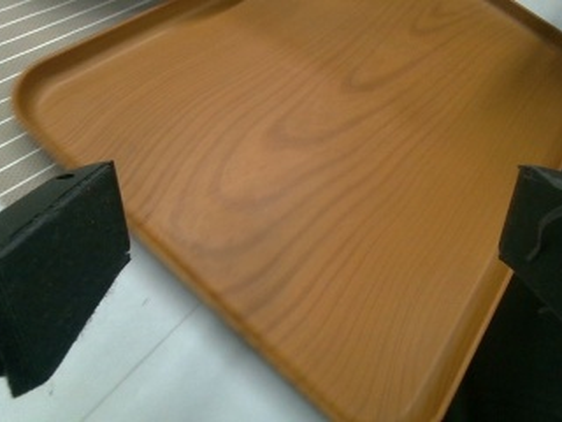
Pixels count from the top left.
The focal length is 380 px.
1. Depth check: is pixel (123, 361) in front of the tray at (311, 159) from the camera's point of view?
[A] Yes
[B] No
[A] Yes
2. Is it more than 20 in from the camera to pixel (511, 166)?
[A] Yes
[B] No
[B] No
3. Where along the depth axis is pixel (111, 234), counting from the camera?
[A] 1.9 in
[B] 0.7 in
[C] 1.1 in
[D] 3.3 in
[D] 3.3 in
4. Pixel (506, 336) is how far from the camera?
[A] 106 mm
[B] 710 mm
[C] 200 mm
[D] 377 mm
[C] 200 mm
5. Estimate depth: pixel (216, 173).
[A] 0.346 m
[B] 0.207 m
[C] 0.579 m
[B] 0.207 m
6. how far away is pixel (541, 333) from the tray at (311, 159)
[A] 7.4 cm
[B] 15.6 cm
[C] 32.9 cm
[B] 15.6 cm
